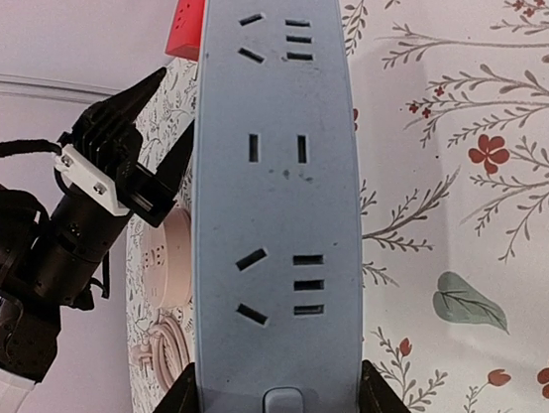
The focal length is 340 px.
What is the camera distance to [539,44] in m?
0.08

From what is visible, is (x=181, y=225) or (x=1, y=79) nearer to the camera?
(x=181, y=225)

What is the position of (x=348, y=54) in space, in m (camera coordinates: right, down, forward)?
(0.038, -0.078, 0.159)

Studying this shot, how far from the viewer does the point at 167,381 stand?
354 mm

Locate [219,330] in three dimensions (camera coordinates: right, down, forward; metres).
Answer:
(-0.014, 0.031, 0.080)

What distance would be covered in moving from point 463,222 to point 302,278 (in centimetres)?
6.7

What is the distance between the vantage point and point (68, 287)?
228mm

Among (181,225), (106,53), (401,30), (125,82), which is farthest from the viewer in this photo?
(125,82)

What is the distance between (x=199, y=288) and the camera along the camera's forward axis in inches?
3.18

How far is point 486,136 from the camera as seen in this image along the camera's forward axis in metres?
0.10

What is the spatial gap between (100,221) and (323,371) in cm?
20.6

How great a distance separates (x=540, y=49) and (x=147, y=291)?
36.5cm

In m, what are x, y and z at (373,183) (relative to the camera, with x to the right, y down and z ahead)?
(0.043, -0.010, 0.144)

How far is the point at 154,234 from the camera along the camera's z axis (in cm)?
31.0

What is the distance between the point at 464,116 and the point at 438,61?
2.7cm

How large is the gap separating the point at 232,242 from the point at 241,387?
0.04 meters

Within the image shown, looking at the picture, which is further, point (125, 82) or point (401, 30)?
point (125, 82)

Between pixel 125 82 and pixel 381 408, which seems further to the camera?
pixel 125 82

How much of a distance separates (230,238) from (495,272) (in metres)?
0.09

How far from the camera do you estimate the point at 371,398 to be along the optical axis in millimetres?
75

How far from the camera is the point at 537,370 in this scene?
0.08 metres

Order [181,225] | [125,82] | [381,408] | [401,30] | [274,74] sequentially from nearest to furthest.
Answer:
[381,408], [274,74], [401,30], [181,225], [125,82]

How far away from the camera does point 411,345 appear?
121mm
